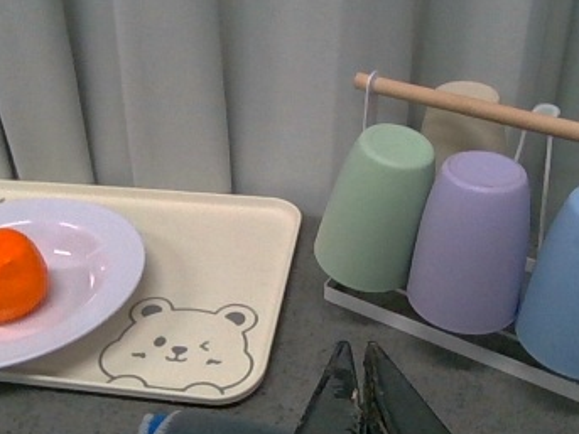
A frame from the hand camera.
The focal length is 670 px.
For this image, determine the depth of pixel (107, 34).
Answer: Around 62.7 centimeters
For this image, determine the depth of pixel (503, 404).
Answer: Around 47.3 centimeters
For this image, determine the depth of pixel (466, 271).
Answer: Around 42.8 centimeters
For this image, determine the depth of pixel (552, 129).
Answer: Around 45.7 centimeters
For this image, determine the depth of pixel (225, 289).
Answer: Around 57.9 centimeters
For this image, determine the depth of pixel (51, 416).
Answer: Around 46.4 centimeters
